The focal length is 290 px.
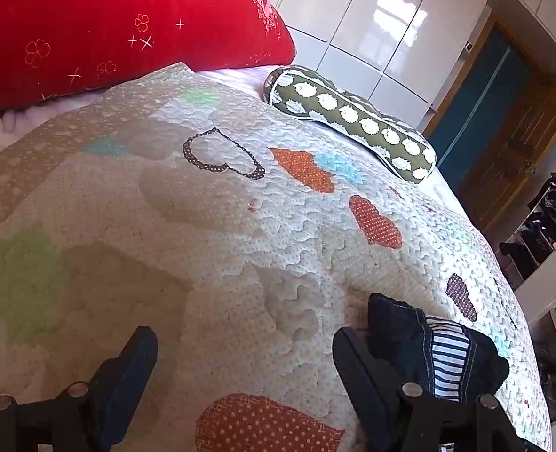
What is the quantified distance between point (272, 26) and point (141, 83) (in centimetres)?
53.4

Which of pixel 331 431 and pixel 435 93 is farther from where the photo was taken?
pixel 435 93

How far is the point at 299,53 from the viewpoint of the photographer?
1.744m

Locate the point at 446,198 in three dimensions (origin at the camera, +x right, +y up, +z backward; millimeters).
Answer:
(481, 88, -725)

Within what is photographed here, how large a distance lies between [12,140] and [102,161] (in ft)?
0.395

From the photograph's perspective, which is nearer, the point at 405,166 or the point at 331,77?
the point at 405,166

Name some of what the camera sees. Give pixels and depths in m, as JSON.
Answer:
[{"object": "red bolster", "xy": [59, 41], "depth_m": 0.223}]

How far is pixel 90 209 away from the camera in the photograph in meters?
0.186

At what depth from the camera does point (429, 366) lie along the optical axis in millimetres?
160

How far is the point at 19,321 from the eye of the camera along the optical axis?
0.350ft

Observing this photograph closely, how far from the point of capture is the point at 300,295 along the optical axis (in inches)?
8.62

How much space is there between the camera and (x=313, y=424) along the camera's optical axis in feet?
0.472

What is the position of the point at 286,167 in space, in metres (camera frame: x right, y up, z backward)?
(0.012, 0.078, -0.381)

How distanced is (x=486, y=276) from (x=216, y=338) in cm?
51.0

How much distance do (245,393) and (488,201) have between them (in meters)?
2.856

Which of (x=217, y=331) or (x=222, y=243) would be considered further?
(x=222, y=243)

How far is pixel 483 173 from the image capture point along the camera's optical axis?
7.919ft

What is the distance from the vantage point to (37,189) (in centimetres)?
17.4
